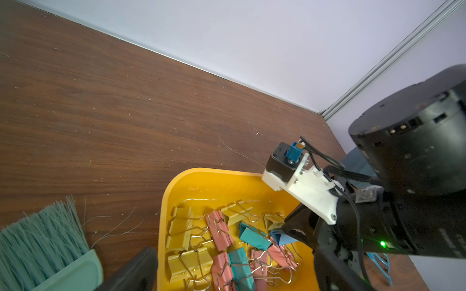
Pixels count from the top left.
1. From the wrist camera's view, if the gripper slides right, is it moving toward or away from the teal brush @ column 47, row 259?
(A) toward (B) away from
(B)
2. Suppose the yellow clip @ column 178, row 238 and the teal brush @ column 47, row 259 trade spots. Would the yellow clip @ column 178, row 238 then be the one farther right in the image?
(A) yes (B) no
(B)
